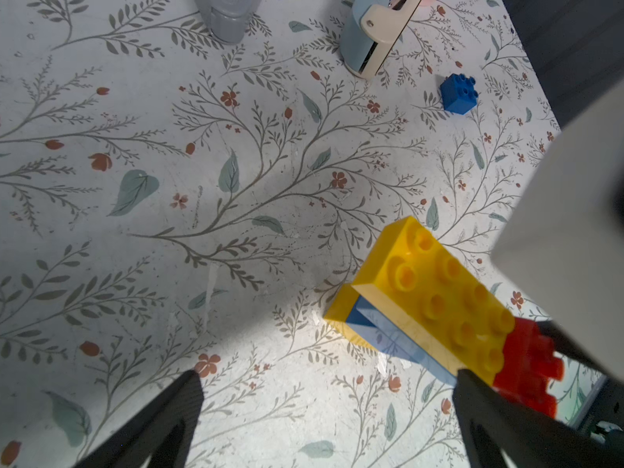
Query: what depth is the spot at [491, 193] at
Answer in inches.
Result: 11.8 inches
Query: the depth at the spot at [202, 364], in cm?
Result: 17.0 centimeters
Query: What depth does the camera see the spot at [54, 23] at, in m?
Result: 0.181 meters
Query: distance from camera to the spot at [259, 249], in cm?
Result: 19.6 centimeters
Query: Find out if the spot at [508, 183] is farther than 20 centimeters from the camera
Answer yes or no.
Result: yes
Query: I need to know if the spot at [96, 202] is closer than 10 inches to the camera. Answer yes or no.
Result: yes
